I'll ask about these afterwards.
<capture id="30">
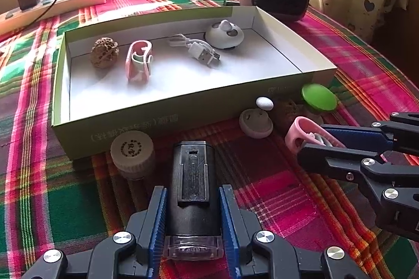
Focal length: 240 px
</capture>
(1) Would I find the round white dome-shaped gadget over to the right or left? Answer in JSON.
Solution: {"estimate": "left"}
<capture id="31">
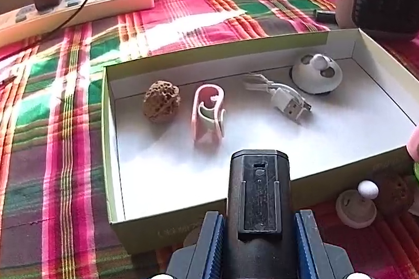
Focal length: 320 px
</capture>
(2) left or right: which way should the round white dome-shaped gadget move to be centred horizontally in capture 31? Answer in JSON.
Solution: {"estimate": "left"}
